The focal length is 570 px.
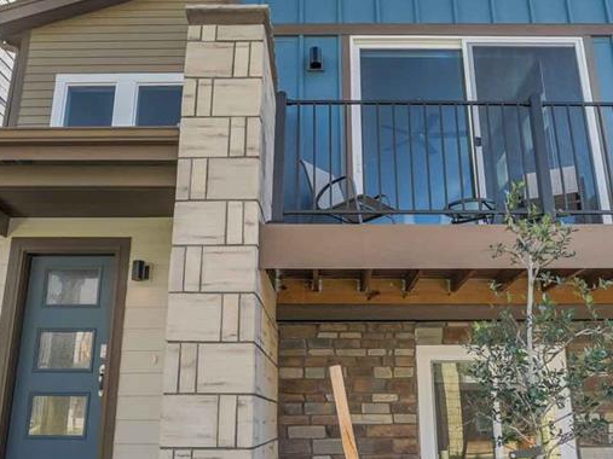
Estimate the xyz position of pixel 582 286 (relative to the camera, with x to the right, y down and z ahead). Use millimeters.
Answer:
(1232, 255, 2568)

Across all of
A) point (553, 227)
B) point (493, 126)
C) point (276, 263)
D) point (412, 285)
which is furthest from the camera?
point (493, 126)

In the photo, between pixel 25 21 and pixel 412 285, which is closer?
pixel 412 285

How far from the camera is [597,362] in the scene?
2.41 m

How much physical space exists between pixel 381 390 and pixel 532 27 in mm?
3297

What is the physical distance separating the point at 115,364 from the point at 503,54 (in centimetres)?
412

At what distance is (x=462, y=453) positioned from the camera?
166 inches

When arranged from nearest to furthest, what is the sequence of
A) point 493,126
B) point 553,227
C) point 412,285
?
1. point 553,227
2. point 412,285
3. point 493,126

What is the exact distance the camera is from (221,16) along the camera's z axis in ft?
11.7

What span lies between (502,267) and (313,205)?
1345mm

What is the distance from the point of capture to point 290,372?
14.3ft

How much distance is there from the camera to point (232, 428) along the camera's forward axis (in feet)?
9.38

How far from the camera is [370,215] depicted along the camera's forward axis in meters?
3.44

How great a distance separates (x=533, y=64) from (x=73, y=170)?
12.5 ft

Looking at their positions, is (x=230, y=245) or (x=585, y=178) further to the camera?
(x=585, y=178)

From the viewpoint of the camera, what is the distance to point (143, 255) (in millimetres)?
4823

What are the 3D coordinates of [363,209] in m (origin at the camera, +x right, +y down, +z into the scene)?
(0.39, -0.14, 3.96)

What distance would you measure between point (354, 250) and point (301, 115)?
172cm

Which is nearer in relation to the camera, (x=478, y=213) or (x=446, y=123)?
(x=478, y=213)

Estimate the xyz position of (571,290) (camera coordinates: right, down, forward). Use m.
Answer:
(1.87, 0.43, 4.07)

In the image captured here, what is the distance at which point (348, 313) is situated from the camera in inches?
166

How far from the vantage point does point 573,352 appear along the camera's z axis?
4278 millimetres

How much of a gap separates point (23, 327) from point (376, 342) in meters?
2.88
